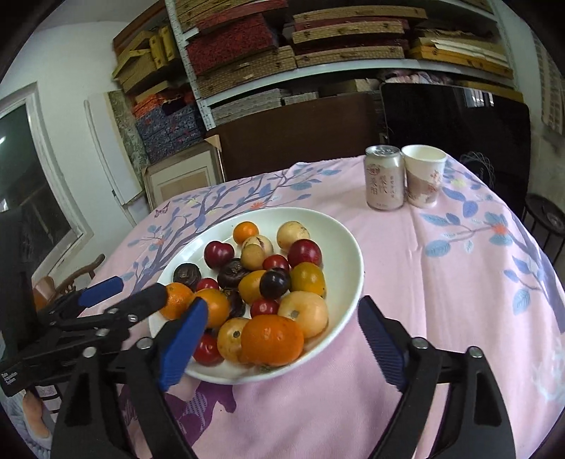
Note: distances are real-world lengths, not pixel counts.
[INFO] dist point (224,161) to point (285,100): 469 millimetres.
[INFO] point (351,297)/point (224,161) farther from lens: Point (224,161).
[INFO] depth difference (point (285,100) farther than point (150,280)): 623 millimetres.
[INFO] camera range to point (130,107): 1049 millimetres.
